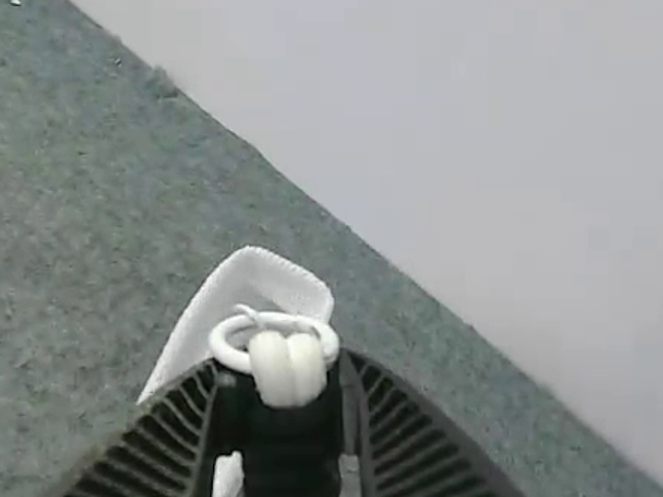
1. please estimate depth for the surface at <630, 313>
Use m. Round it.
0.44 m from the camera.
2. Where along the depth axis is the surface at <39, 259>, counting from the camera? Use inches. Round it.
I'd estimate 16 in.
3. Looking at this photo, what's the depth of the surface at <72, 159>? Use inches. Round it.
19 in, roughly.
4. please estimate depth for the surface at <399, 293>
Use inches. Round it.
Looks like 20 in.
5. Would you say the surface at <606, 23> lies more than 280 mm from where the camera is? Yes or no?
yes
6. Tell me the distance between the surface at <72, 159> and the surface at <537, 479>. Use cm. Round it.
roughly 38 cm
